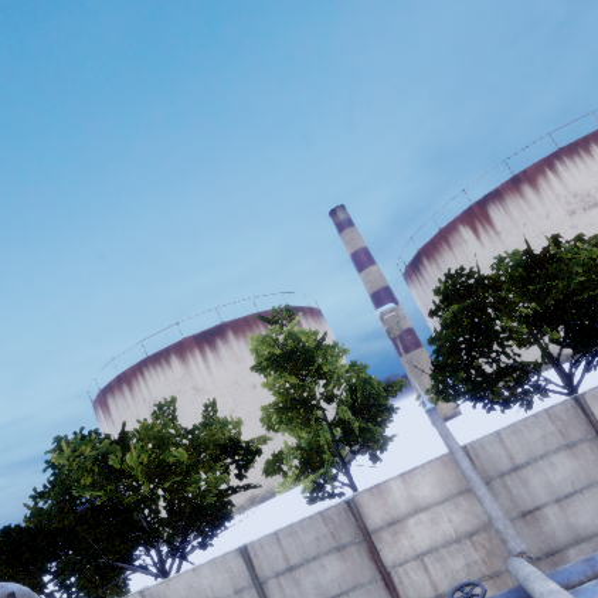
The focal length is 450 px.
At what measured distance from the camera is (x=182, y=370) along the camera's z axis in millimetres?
76690

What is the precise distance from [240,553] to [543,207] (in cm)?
8002

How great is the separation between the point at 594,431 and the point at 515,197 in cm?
7652

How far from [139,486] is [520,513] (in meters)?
10.8

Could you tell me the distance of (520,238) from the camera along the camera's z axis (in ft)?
255

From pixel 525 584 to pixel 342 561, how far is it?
4.12m

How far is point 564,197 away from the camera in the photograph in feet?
248

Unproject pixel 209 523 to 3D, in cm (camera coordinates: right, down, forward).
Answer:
(-289, 724, 1363)

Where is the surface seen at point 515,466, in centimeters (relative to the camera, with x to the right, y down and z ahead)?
(498, 396, 1029)

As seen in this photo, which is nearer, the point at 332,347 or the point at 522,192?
the point at 332,347

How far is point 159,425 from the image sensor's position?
14431 millimetres

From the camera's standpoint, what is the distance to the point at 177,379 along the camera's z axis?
76.4 m

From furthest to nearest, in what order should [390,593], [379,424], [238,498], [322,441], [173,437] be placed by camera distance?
1. [238,498]
2. [322,441]
3. [379,424]
4. [173,437]
5. [390,593]

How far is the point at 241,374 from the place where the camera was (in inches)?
3028

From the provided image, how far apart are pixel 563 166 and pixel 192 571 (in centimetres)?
8394

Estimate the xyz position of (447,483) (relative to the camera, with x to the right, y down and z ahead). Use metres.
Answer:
(3.47, 4.42, 10.37)

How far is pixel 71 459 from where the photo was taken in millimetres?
12675

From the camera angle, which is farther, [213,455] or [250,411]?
[250,411]

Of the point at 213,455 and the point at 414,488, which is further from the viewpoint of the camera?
the point at 213,455

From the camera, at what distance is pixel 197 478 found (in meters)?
13.3

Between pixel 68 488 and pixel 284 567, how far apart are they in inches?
271

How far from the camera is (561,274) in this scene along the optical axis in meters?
13.8

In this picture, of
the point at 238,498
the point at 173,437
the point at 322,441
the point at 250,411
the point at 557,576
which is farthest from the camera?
the point at 250,411
